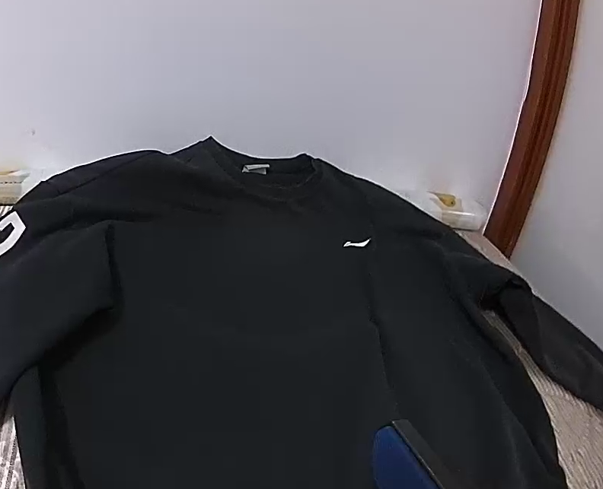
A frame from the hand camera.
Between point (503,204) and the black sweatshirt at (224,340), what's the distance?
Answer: 28 inches
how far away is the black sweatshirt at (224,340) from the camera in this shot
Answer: 18 inches
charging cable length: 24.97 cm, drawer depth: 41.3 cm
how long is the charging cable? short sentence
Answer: The charging cable is 24.97 cm long.
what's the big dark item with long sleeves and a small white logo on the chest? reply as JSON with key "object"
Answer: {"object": "sweatshirt"}
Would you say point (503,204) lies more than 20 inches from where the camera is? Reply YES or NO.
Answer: YES
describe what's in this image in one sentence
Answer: A black long-sleeved top is laid out on a light textured surface against a pale wall, with small white packages behind it and part of a blue and black gripper at the bottom.
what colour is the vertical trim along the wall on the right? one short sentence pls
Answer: The trim is reddish brown.
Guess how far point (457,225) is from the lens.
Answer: 34 inches
